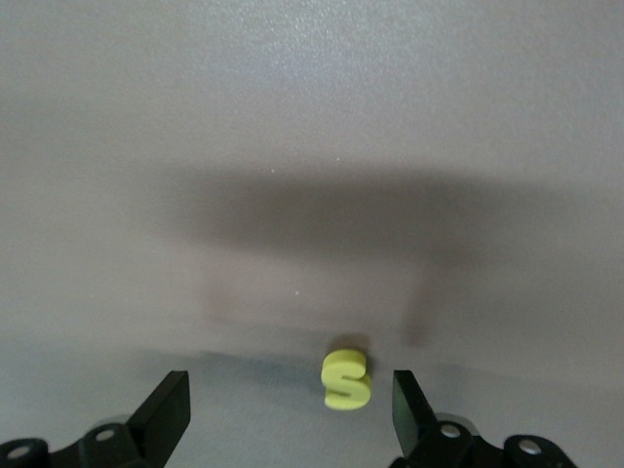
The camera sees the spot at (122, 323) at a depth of 16.4 cm.
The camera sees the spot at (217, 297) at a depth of 15.6 cm.
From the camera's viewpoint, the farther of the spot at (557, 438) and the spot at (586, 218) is the spot at (557, 438).
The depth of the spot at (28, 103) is 13.7 cm.
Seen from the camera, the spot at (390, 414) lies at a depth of 16.8 cm.
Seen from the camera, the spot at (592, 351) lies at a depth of 15.0 cm.
